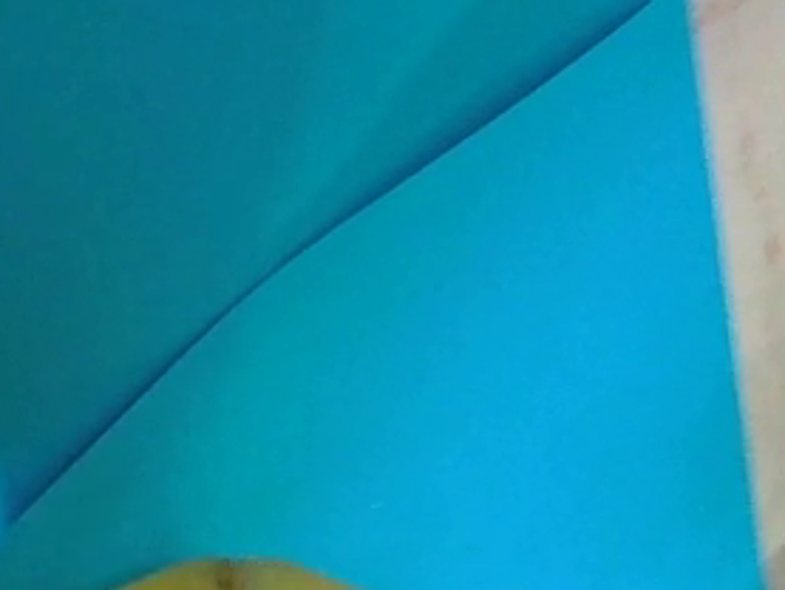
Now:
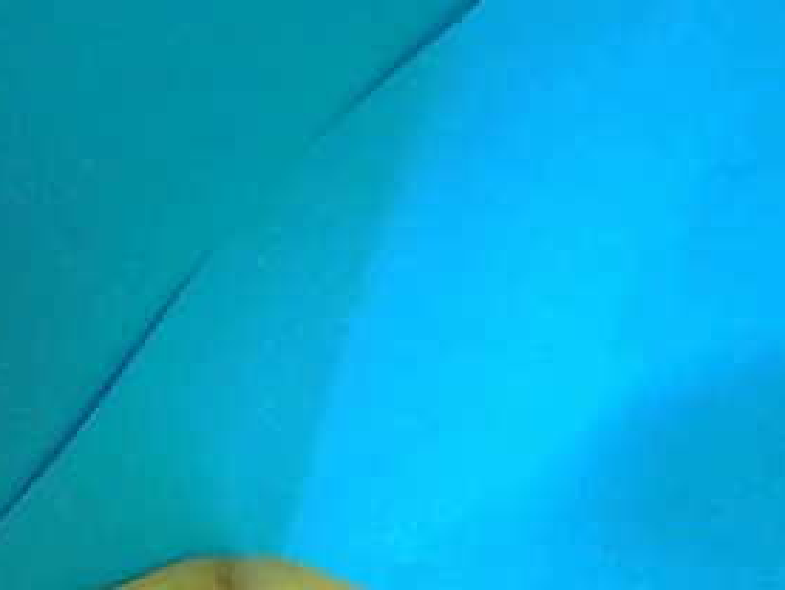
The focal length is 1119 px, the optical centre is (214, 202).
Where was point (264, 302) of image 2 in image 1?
[260, 381]
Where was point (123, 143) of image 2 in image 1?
[134, 257]
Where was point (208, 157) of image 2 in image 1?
[209, 264]
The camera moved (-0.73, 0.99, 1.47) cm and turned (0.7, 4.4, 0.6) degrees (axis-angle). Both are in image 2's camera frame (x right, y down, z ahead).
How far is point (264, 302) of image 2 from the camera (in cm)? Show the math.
In image 1: (260, 381)
Lens distortion: small
With the camera's turn undone = (260, 381) rotated by (-0.7, -4.4, -0.6) degrees = (176, 395)
Shift in y = 395 − 302 = 93 px
Pixels from centre = 395 − 202 = 193 px
Depth = (focal length × move down − pixels from centre × move ahead) / shift = (1119 × 0.99 − 193 × 1.47) / 93 = (1107.81 − 283.71) / 93 = 824.1 / 93 = 8.9 cm
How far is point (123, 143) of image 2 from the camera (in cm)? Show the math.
In image 1: (134, 257)
Lens distortion: small
With the camera's turn undone = (134, 257) rotated by (-0.7, -4.4, -0.6) degrees = (48, 273)
Shift in y = 273 − 143 = 130 px
Pixels from centre = 273 − 202 = 71 px
Depth = (focal length × move down − pixels from centre × move ahead) / shift = (1119 × 0.99 − 71 × 1.47) / 130 = (1107.81 − 104.37) / 130 = 1003.44 / 130 = 7.7 cm
